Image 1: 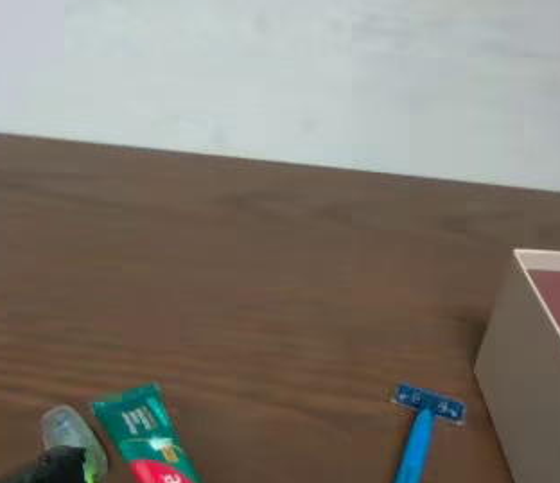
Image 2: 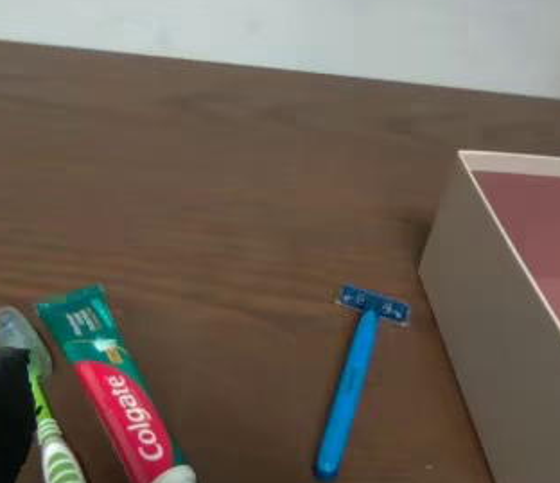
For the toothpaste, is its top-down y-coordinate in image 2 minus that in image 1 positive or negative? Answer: negative
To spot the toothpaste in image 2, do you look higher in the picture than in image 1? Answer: yes
